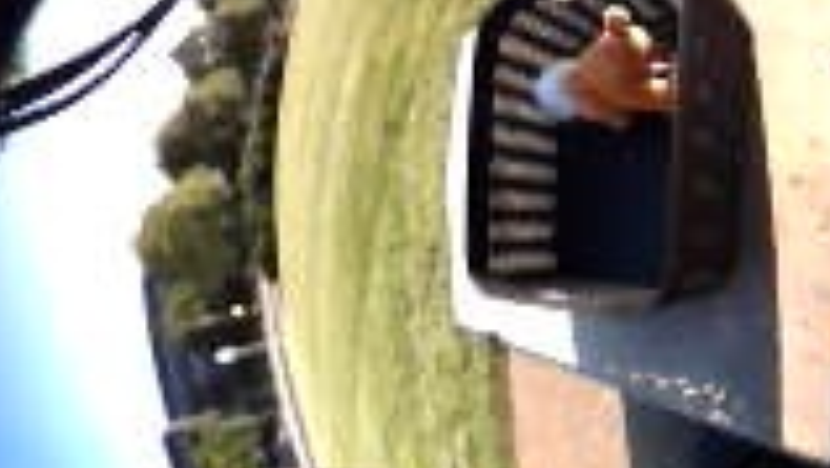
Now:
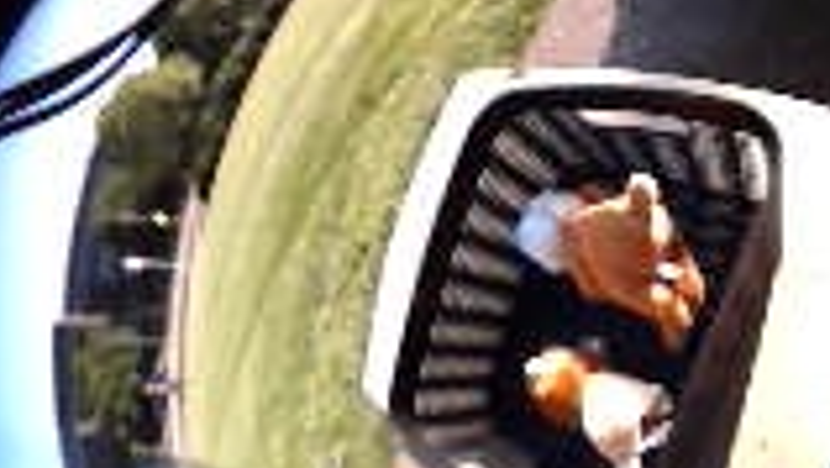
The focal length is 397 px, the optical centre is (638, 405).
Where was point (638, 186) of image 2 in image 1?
[611, 16]
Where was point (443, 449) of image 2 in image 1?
[520, 290]
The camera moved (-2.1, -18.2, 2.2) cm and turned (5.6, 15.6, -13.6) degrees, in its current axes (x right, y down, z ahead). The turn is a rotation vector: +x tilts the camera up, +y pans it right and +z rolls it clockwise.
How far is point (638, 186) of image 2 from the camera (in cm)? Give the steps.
Same point in image 1: (611, 16)
Lens distortion: too large to triangulate
Depth: about 29.3 cm
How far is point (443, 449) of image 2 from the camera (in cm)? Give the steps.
Same point in image 1: (520, 290)
Lens distortion: too large to triangulate
Depth: about 38.7 cm
